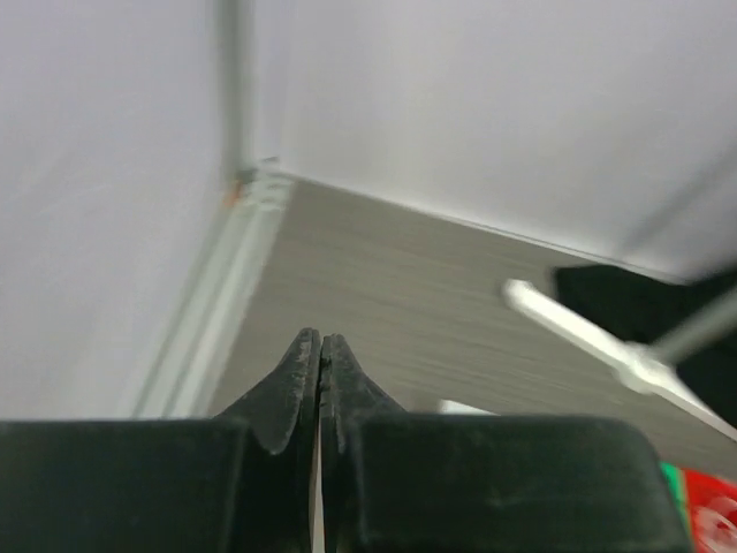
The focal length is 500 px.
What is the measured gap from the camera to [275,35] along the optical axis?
563 millimetres

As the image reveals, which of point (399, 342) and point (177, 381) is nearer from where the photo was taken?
point (177, 381)

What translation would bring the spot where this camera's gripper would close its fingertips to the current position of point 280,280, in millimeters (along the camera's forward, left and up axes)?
(481, 98, 14)

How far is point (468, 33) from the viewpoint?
0.532 meters

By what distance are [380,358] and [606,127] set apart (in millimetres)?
373

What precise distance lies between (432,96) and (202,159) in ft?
0.936

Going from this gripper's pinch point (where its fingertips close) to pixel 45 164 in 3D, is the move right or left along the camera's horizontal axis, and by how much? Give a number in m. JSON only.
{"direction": "left", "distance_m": 0.187}

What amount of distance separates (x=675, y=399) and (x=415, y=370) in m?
0.323

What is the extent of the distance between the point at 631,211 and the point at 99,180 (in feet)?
2.099

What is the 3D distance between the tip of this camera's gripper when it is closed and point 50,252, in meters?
0.271

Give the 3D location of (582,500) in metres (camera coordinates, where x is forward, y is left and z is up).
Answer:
(0.032, -0.013, -0.014)

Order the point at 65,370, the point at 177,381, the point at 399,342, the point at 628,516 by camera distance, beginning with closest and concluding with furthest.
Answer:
the point at 628,516, the point at 65,370, the point at 177,381, the point at 399,342

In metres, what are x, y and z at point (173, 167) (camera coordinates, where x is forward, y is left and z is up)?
(0.506, 0.205, 0.114)

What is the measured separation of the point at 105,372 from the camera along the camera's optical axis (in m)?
0.469

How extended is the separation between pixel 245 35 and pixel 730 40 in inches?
19.13

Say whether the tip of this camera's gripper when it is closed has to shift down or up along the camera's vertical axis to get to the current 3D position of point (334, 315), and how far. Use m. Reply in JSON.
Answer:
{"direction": "down", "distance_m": 0.029}

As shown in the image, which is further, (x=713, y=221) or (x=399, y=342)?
(x=713, y=221)

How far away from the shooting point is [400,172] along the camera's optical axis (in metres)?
0.700

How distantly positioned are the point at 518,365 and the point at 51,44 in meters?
0.570

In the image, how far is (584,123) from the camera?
0.594 meters

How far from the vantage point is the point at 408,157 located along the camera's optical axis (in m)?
0.676

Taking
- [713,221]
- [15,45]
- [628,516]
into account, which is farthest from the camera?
[713,221]

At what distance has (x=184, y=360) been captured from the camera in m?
0.568

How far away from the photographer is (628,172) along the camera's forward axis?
639 mm

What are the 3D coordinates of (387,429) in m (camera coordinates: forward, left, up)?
(0.035, -0.001, -0.011)

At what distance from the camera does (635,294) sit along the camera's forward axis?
67.3 cm

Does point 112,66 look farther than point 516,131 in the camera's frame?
No
